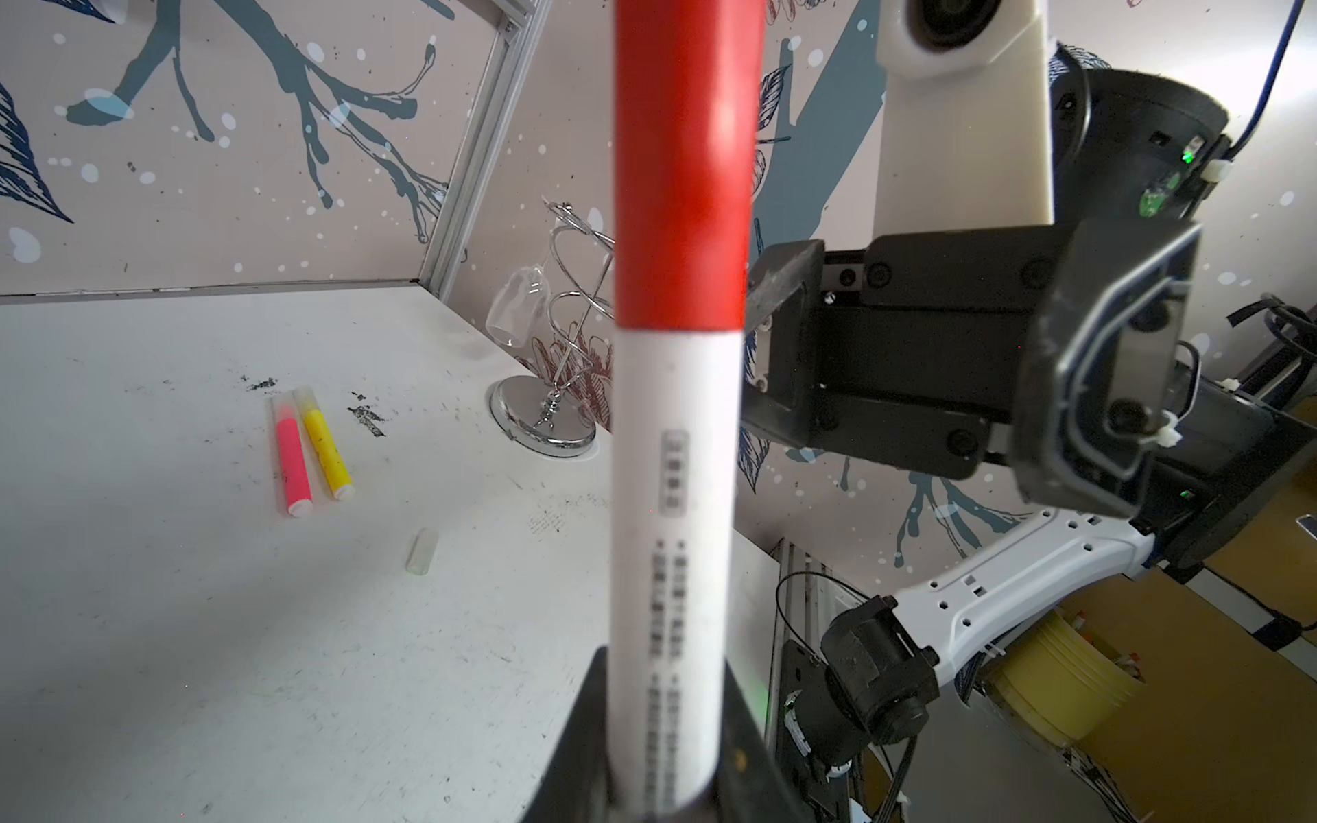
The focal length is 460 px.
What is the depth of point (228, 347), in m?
0.45
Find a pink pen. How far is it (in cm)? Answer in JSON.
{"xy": [285, 407], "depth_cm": 42.3}
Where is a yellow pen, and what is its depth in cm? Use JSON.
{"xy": [335, 472], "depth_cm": 39.1}
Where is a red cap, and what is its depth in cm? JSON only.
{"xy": [688, 44], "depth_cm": 4.1}
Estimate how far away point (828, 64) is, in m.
0.56
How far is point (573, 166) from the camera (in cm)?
70.4
